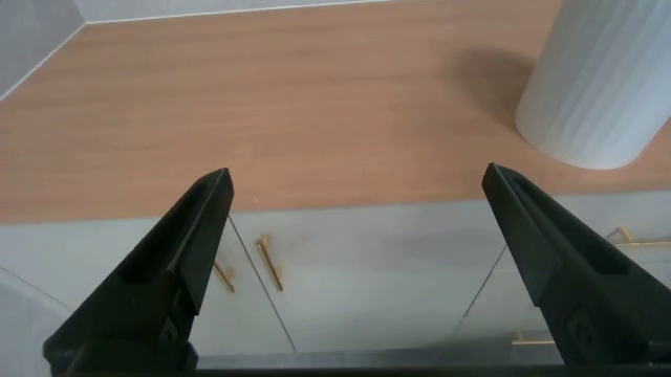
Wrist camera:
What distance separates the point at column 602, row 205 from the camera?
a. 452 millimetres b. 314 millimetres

a

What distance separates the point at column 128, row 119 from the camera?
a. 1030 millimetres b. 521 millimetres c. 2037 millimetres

b

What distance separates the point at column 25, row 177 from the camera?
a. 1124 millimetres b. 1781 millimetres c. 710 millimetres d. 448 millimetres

d

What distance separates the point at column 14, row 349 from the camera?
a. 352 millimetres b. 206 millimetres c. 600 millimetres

c

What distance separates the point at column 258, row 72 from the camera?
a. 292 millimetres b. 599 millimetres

b

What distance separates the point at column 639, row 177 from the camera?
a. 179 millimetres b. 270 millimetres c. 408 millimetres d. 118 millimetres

c

